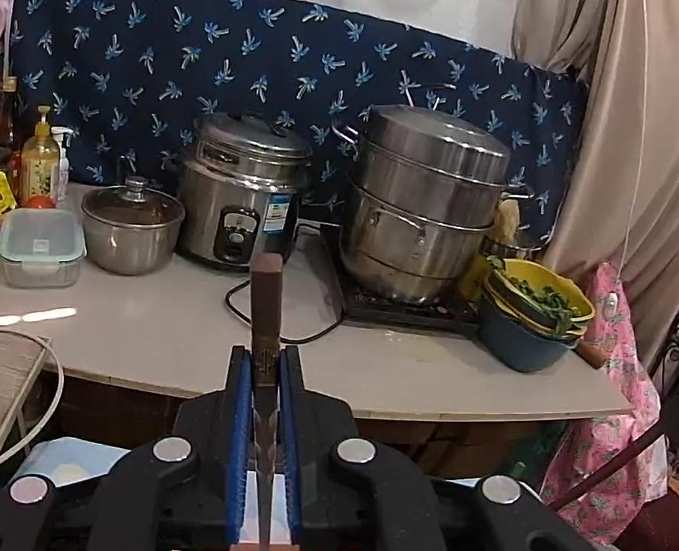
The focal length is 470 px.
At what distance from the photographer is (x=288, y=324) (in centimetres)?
77.1

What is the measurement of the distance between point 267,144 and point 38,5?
0.658m

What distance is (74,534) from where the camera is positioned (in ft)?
0.191

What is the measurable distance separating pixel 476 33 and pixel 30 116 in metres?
1.149

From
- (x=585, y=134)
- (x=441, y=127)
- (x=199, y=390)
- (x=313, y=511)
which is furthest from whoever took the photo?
(x=585, y=134)

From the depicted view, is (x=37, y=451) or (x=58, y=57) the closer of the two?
(x=37, y=451)

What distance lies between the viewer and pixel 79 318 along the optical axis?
24.15 inches

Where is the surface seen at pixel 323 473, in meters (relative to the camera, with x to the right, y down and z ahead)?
(-0.002, 0.036, 0.079)

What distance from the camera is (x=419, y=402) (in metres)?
0.687

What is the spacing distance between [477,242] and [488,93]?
0.455 m

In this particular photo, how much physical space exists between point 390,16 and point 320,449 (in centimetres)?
116.3

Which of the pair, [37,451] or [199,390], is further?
[199,390]

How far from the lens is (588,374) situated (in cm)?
89.0

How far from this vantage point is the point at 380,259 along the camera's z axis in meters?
0.815

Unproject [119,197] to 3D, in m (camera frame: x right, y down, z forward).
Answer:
(-0.375, -0.132, 0.734)

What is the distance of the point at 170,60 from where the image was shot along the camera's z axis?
890 millimetres

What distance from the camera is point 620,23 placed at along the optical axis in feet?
2.918

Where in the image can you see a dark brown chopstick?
[266, 306]
